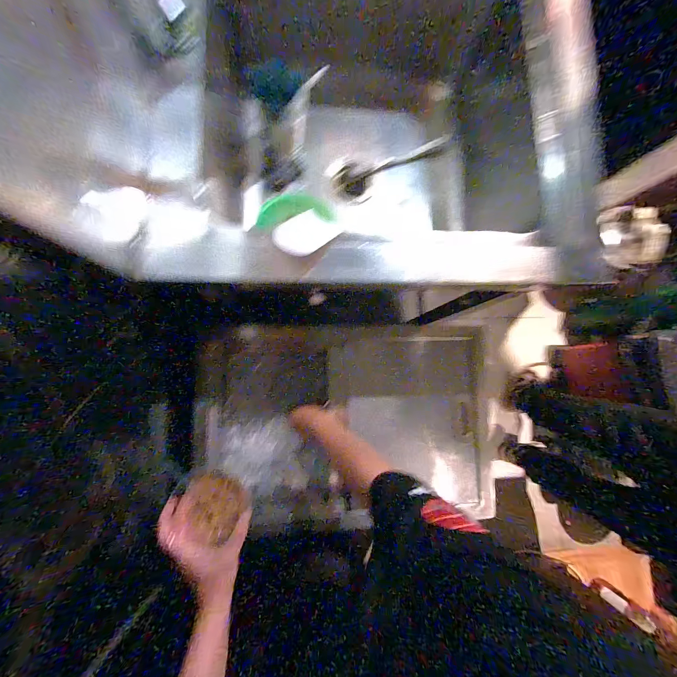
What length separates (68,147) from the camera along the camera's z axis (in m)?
0.293

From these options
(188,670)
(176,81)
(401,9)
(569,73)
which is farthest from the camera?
(401,9)

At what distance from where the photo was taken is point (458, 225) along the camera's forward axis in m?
0.707

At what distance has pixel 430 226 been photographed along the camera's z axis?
732 mm

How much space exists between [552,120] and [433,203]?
27.9 cm

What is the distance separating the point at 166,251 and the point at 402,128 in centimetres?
57.0

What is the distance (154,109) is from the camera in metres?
0.389

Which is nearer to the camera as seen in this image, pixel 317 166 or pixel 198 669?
pixel 198 669

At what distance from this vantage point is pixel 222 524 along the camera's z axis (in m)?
0.444

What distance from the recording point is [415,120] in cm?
65.9

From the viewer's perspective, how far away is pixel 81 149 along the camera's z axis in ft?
1.004

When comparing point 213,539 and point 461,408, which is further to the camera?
point 461,408

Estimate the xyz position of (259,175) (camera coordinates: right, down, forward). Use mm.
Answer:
(-173, -355, 651)

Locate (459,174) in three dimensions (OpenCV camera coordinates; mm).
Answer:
(272, -371, 673)

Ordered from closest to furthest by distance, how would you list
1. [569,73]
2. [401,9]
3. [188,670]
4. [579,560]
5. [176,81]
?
1. [188,670]
2. [176,81]
3. [569,73]
4. [401,9]
5. [579,560]

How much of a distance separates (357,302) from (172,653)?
2.099 feet

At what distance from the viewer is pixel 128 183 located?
1.202 feet

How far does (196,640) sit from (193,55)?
2.558ft

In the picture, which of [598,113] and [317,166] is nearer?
[598,113]

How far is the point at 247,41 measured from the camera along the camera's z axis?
0.528m

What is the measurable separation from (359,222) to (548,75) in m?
0.411

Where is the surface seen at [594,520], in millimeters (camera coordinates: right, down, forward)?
(1029, 733, 1197)

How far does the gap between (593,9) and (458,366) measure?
0.632m
